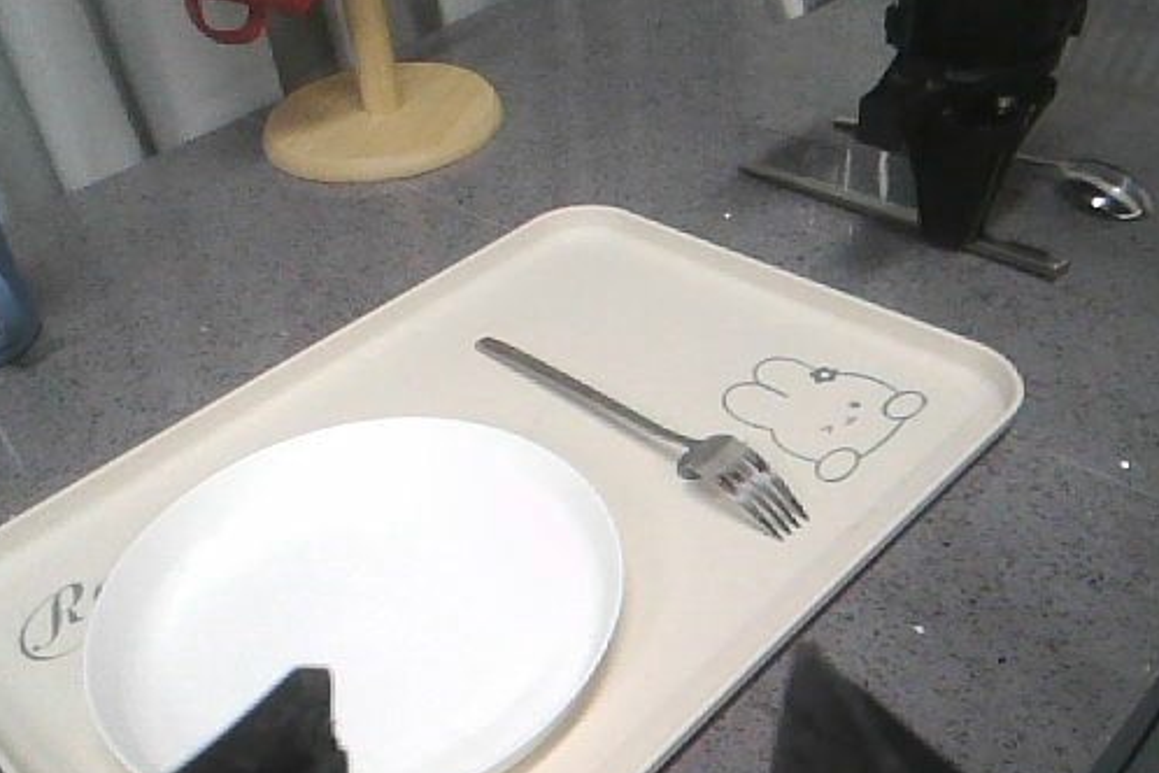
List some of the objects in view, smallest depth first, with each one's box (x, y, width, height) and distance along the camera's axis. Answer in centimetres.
- silver fork: [477, 338, 331, 202], 43.3 cm
- metal spoon: [1015, 154, 137, 67], 56.2 cm

